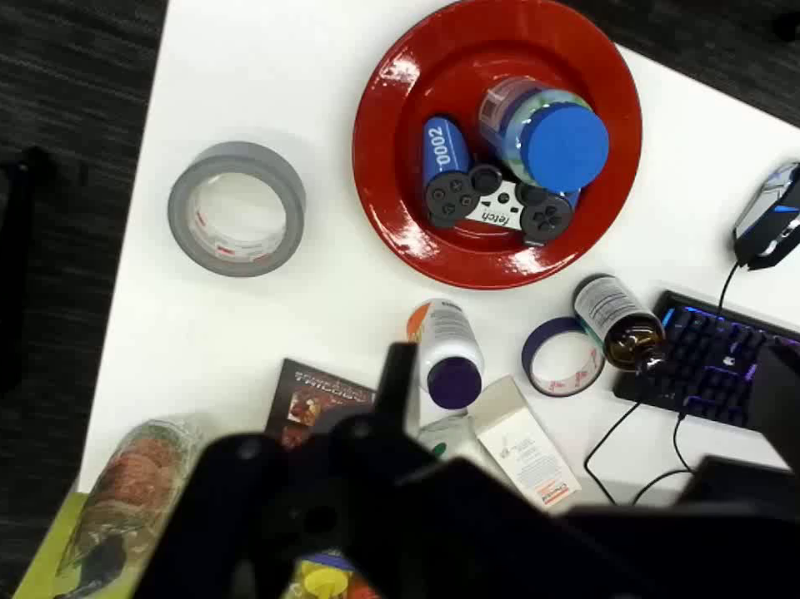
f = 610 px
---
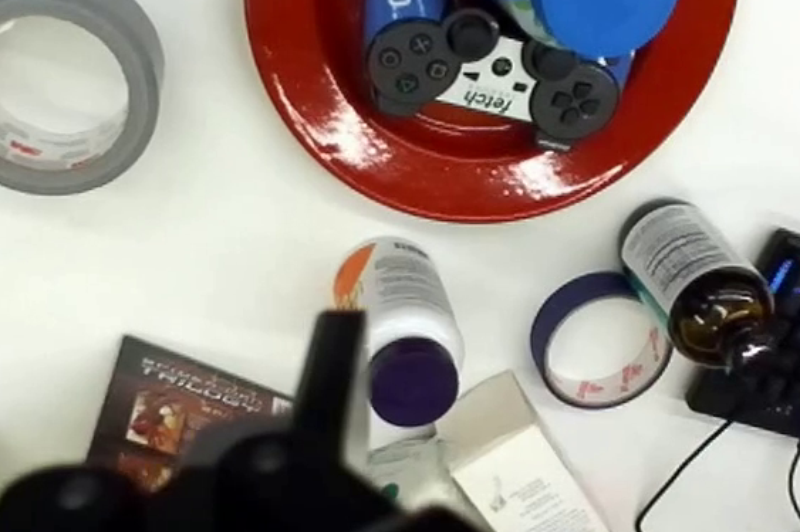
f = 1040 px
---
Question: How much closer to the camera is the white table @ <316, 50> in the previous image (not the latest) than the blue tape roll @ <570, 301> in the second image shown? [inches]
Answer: 6.1 in

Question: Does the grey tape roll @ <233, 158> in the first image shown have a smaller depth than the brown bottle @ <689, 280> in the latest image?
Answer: Yes

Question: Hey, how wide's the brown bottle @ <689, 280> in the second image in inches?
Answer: 2.1 in

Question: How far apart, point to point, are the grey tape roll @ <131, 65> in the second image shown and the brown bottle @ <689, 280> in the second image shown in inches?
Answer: 11.9 in

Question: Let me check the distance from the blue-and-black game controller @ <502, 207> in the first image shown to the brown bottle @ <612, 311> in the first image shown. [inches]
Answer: 5.8 in

